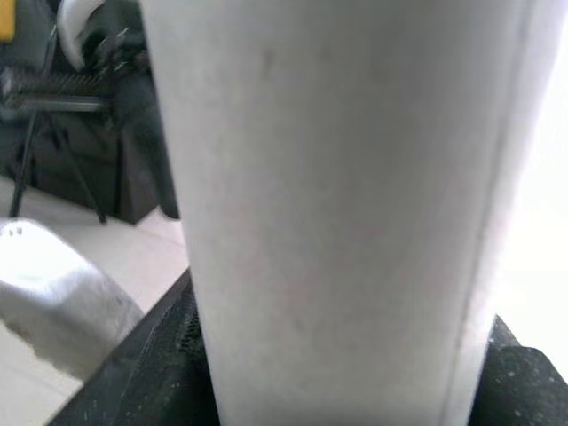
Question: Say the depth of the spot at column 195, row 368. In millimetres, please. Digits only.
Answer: 63

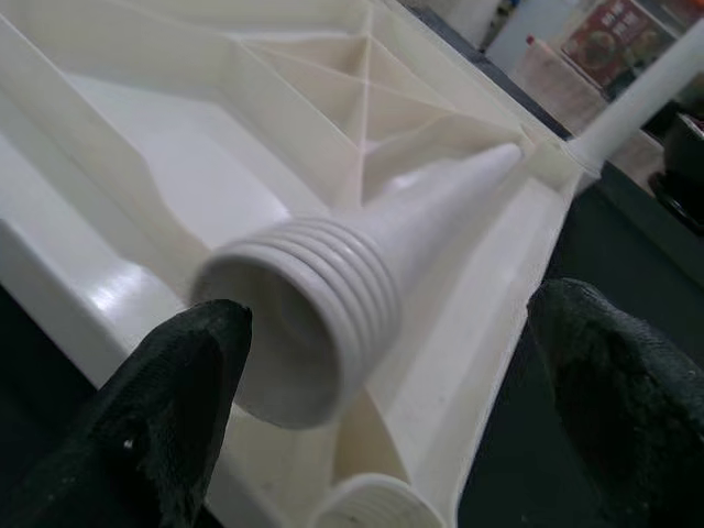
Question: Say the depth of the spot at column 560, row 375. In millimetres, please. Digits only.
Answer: 84

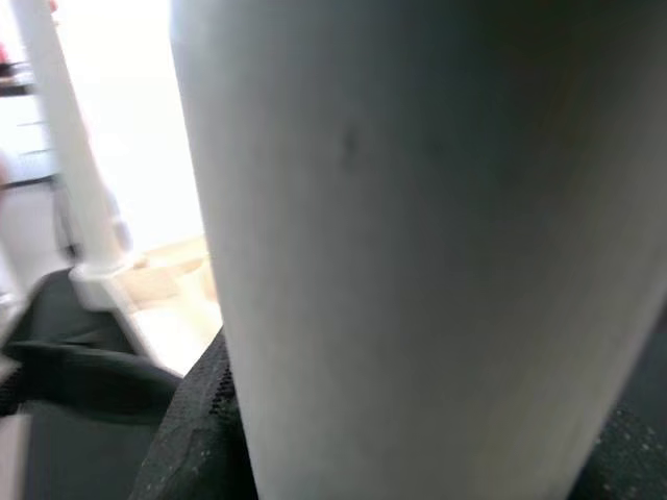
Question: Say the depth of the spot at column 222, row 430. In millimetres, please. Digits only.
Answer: 65

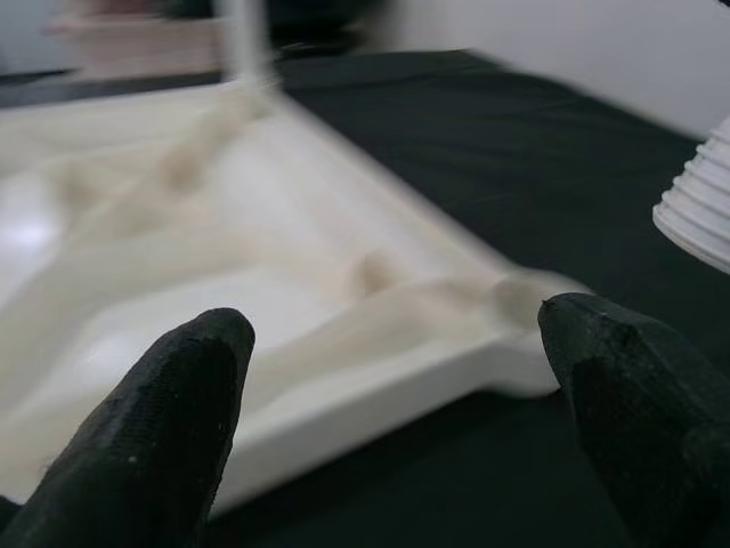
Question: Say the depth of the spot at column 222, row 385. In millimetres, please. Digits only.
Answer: 82

